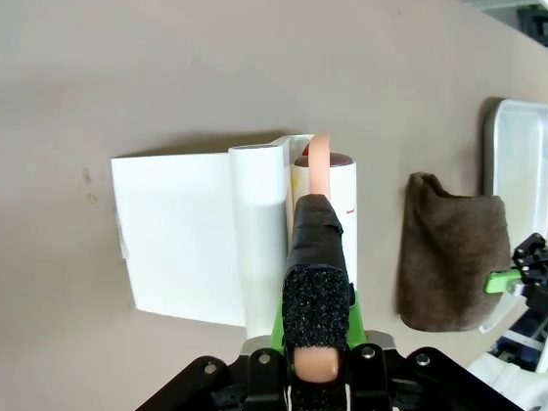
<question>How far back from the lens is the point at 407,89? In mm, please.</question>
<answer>That's 323 millimeters.</answer>
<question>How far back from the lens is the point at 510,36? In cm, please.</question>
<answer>The depth is 43.4 centimeters.</answer>
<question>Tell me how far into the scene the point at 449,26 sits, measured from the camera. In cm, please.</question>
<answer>Close to 34.6 centimeters.</answer>
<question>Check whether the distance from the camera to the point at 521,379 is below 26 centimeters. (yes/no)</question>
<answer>no</answer>
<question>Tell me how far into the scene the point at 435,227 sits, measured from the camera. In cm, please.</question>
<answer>It's roughly 33.9 centimeters from the lens.</answer>
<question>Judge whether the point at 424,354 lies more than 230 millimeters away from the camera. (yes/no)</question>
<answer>no</answer>
